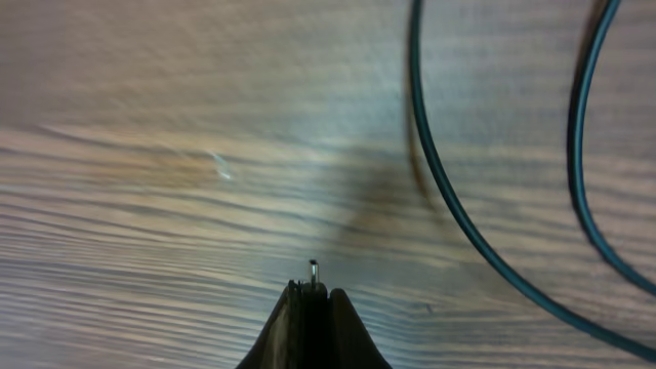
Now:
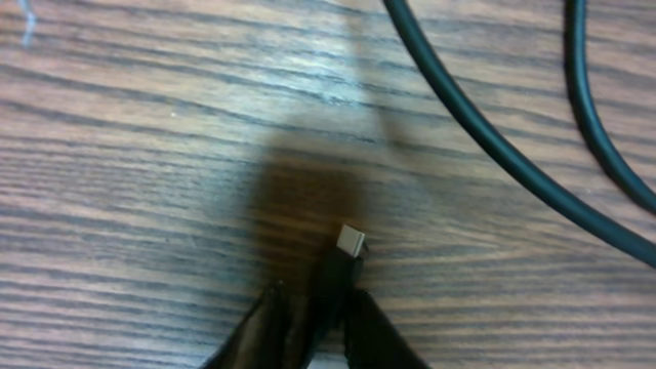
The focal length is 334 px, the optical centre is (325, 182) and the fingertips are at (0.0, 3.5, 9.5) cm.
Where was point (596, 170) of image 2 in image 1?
[598, 259]
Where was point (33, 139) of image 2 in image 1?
[226, 241]
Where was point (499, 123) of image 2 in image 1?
[520, 227]
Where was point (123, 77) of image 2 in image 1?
[277, 204]
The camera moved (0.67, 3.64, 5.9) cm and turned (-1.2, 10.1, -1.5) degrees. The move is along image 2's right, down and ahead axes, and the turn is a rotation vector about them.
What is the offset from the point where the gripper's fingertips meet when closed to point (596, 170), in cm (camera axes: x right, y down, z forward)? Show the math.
In image 1: (598, 259)
Lens distortion: small
With the camera's turn undone = (598, 259) rotated by (1.2, -10.1, 1.5) degrees = (509, 249)
Shift in x = 509 - 596 = -87 px
Pixels from centre = 509 - 325 = 184 px
Depth = (focal length · move right - pixels from centre · move ahead) / shift = (334 · 0.67 - 184 · 5.9) / (-87) = (223.78 - 1085.6) / (-87) = -861.82 / (-87) = 9.9 cm
Right of the camera = (x - centre x) · depth / focal length = (596 - 325) · 9.9 / 334 = 8.0 cm
Down from the camera = (y - centre y) · depth / focal length = (170 - 182) · 9.9 / 334 = -0.4 cm
Offset = (right, down, depth) - fingertips = (8.0, -0.4, 9.9) - (0.0, 3.5, 9.5) = (8.0, -3.9, 0.4) cm
Would the fingertips close on that exact spot? no
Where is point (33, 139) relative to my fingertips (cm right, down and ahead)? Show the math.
In image 1: (226, 241)
Lens distortion: small
With the camera's turn undone = (226, 241) rotated by (1.2, -10.1, 1.5) degrees = (157, 234)
Shift in x = 157 - 33 = 124 px
Pixels from centre = 157 - 325 = -168 px
Depth = (focal length · move right - pixels from centre · move ahead) / shift = (334 · 0.67 - (-168) · 5.9) / 124 = (223.78 - (-991.2)) / 124 = 1214.98 / 124 = 9.8 cm
Right of the camera = (x - centre x) · depth / focal length = (33 - 325) · 9.8 / 334 = -8.6 cm
Down from the camera = (y - centre y) · depth / focal length = (139 - 182) · 9.8 / 334 = -1.3 cm
Offset = (right, down, depth) - fingertips = (-8.6, -1.3, 9.8) - (0.0, 3.5, 9.5) = (-8.6, -4.8, 0.3) cm
Would the fingertips close on that exact spot? no
